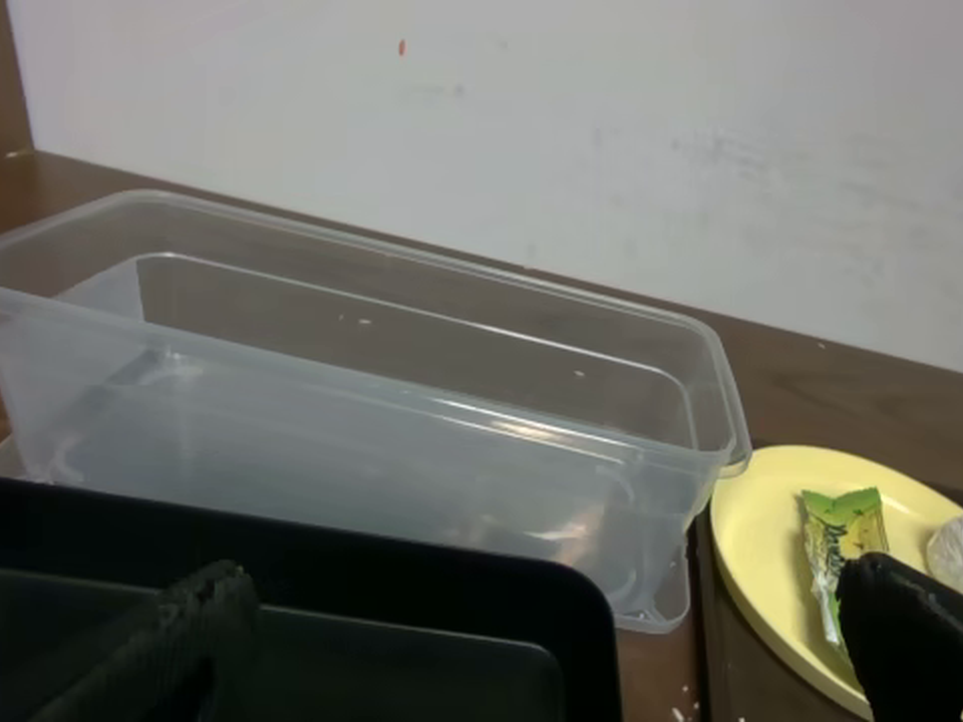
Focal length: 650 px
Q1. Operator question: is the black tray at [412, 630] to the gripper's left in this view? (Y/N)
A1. Y

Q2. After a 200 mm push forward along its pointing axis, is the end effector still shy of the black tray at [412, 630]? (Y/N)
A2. N

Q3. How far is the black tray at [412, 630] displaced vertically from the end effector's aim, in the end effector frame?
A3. 147 mm down

